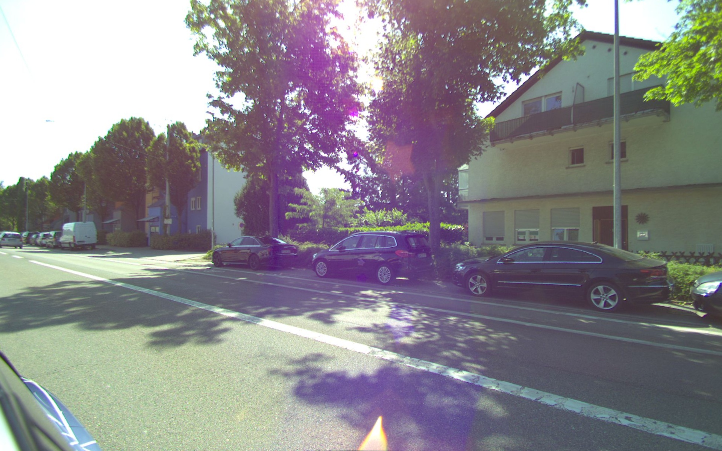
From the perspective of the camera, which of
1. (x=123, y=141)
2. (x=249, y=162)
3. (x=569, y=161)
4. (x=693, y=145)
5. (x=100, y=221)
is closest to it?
(x=693, y=145)

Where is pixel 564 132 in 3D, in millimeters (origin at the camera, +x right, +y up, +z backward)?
(9205, 3914, -16521)

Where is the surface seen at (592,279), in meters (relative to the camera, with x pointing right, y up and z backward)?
(4.93, -1.11, -7.81)

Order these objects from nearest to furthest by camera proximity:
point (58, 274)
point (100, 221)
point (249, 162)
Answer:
point (58, 274) → point (249, 162) → point (100, 221)

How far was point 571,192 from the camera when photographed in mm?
16204

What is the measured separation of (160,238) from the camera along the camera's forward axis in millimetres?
32636

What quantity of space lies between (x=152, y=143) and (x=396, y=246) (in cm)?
2973

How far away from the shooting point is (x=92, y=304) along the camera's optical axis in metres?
7.59

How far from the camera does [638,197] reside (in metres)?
15.3

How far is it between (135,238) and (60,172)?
25.7m

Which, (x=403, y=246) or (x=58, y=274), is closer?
(x=403, y=246)

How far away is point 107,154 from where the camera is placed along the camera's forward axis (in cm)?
3775

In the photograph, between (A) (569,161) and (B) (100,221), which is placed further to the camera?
(B) (100,221)

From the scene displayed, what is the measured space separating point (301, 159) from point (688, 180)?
16464 millimetres

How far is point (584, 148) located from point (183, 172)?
94.6 feet

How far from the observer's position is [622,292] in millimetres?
7471

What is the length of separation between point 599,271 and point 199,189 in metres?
35.0

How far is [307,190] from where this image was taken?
89.1 feet

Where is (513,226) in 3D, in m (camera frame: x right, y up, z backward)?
(8.13, -0.11, -19.36)

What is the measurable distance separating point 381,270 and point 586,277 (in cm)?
541

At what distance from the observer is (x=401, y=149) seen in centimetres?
1386

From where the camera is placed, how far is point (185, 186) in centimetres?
3221

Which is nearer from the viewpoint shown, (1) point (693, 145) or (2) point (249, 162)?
(1) point (693, 145)
